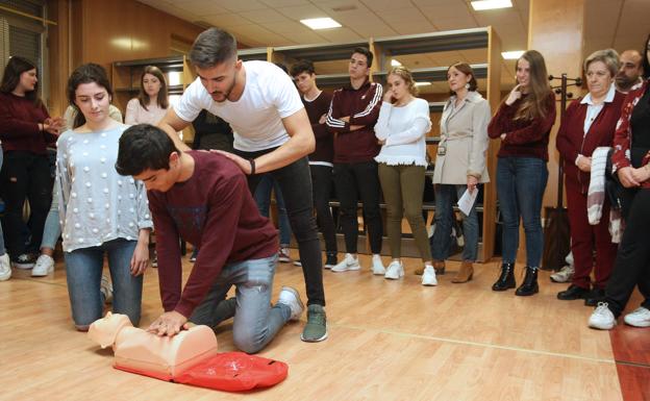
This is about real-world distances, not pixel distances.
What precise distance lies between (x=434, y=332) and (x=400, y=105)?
1.71m

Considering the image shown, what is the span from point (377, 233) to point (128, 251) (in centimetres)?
181

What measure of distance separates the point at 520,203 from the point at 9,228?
331 centimetres

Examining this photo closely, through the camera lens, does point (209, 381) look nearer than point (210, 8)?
Yes

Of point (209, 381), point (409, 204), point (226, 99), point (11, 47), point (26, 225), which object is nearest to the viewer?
point (209, 381)

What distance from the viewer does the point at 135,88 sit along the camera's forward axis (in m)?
6.46

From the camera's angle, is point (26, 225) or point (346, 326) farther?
point (26, 225)

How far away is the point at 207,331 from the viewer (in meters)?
1.84

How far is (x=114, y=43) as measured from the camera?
6688mm

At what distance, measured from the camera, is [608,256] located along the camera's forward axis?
9.68 ft

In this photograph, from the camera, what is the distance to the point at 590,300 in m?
2.92

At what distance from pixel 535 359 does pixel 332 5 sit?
228 inches

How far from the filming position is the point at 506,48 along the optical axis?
893 centimetres

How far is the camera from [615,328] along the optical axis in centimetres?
249

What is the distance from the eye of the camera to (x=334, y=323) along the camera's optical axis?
248 centimetres

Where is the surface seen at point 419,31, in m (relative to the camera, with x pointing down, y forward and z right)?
(-2.42, 8.03, 1.35)

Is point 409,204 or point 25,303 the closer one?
point 25,303

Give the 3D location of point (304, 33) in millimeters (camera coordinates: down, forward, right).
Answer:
(-2478, 8336, -302)

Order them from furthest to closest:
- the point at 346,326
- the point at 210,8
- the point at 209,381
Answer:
the point at 210,8
the point at 346,326
the point at 209,381

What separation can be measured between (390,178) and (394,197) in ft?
0.41

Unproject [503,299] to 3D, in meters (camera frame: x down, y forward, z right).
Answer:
(0.54, 3.04, 0.97)

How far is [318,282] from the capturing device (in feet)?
7.59

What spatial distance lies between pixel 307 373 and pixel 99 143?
1.30 meters
